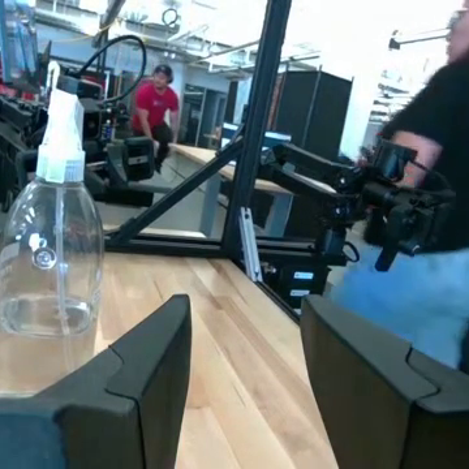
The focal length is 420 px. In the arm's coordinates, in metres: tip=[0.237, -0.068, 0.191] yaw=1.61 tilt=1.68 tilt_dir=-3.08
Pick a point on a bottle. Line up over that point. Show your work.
Bottle: at (47, 271)
Spot straight below the gripper: below the image
Gap right in the image: about -0.114 m
Gap up in the image: about 0.176 m
Image right, in the arm's axes = (cos(yaw), sin(yaw)) = (cos(1.61), sin(1.61)) = (-0.039, 0.999)
Image up, in the arm's axes = (-sin(yaw), cos(yaw)) = (-0.999, -0.039)
Move = gap right * image right + gap up * image up = -0.114 * (-0.039, 0.999) + 0.176 * (-0.999, -0.039) = (-0.171, -0.121) m
Goal = tip + move = (0.237, -0.068) + (-0.171, -0.121) = (0.066, -0.189) m
Distance to move = sqrt((-0.171)^2 + (-0.121)^2) = 0.209 m
Lined up to begin with (within 0.02 m)? 0.209 >= 0.02, so no
